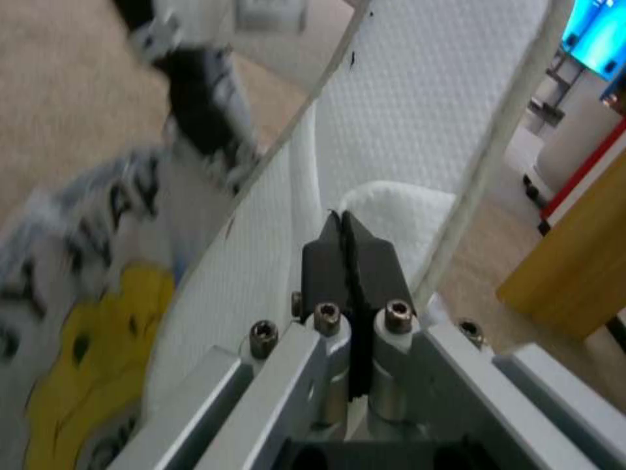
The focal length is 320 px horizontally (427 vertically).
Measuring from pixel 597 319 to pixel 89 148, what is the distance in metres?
1.446

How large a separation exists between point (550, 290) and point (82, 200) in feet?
3.701

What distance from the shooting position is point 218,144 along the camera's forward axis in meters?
0.183

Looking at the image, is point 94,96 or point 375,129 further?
point 94,96

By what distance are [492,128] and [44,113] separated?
77.1 cm

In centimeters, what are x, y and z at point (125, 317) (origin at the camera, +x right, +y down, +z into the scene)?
(-11.3, 3.7, 18.6)

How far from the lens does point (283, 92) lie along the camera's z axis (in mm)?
1124

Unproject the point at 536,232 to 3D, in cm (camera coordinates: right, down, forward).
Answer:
(103.5, -0.6, 143.0)

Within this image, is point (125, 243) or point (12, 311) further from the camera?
point (125, 243)

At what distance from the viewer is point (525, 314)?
0.937 m

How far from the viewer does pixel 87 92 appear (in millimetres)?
687

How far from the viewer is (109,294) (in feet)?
0.566

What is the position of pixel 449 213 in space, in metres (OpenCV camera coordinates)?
(0.058, -0.007, 0.133)

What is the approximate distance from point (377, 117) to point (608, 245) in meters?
1.034

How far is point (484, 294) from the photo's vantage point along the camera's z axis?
896 mm

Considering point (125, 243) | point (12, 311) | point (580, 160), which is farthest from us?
point (580, 160)

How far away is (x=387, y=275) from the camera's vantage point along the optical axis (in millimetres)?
104

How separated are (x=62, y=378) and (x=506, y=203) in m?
1.699

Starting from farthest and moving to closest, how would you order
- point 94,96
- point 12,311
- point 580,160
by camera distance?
point 580,160 → point 94,96 → point 12,311

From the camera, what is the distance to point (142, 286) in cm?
19.0

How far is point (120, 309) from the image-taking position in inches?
7.16

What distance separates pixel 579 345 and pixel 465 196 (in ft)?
3.855

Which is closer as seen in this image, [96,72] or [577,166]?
[96,72]
